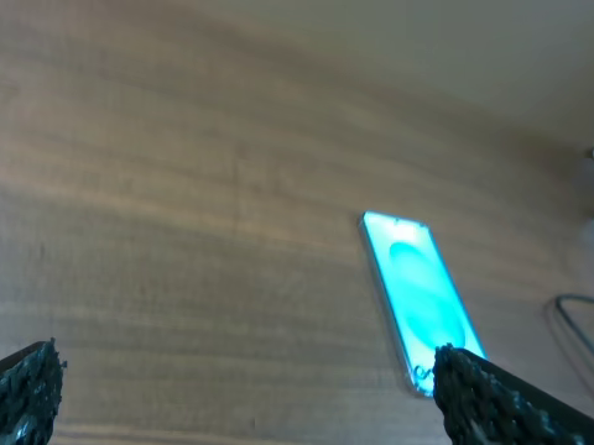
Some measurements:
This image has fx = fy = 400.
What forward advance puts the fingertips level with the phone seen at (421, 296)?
169 mm
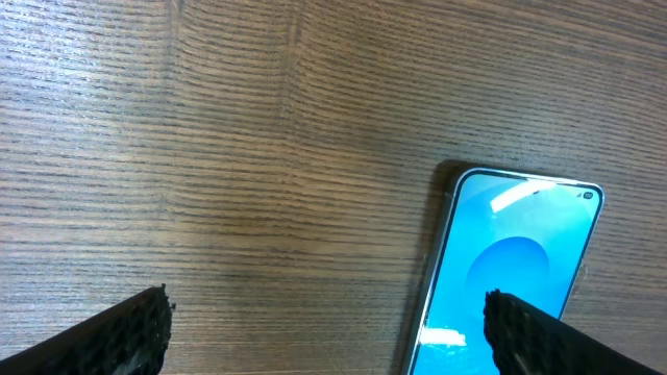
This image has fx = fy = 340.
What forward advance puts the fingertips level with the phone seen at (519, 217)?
48 mm
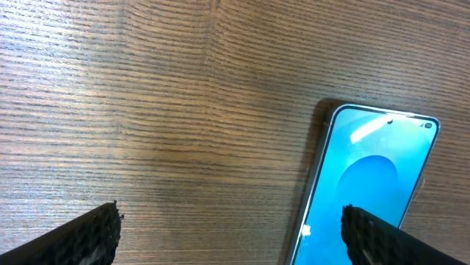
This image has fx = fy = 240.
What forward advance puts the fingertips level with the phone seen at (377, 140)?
47 mm
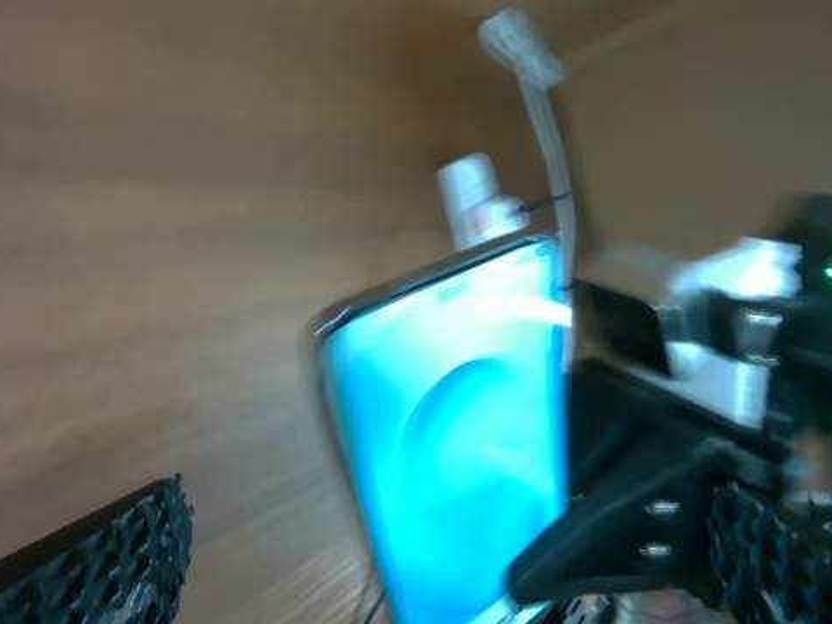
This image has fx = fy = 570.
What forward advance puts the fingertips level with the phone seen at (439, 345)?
52 mm
